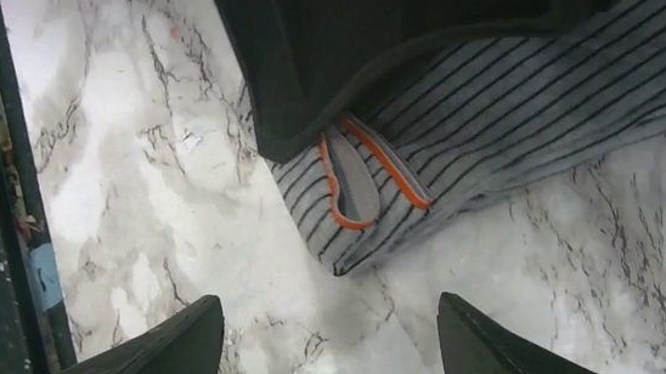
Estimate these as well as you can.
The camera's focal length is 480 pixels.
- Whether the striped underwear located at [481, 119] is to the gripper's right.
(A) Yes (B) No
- (A) Yes
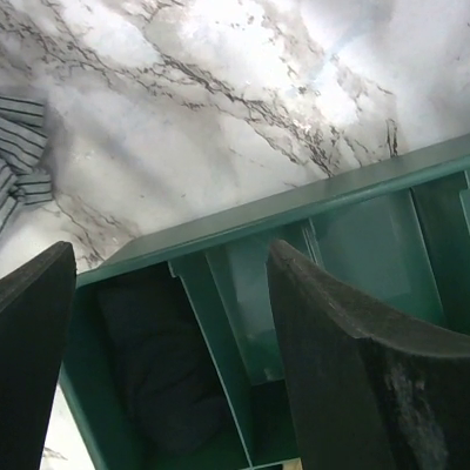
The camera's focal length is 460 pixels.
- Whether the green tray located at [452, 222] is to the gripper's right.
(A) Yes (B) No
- (A) Yes
